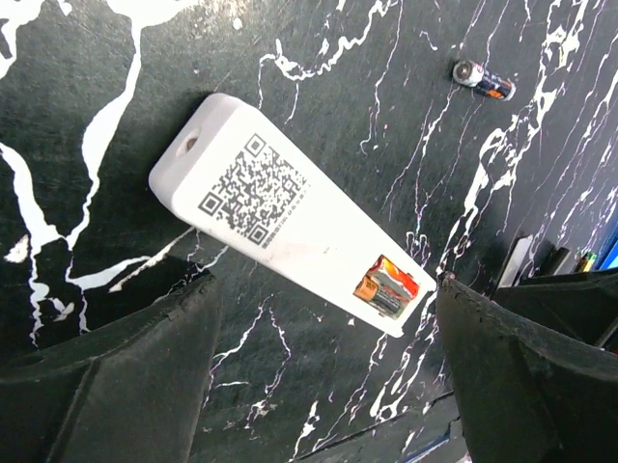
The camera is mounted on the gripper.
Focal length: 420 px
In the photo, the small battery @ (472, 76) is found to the right of the gripper.
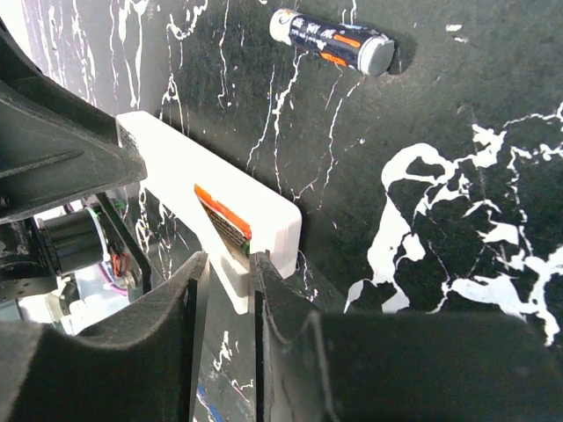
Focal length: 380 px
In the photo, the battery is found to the right of the gripper.
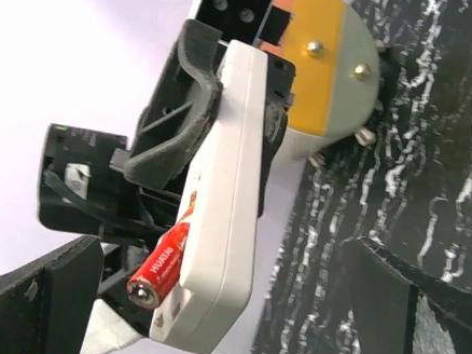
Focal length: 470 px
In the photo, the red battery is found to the left of the gripper.
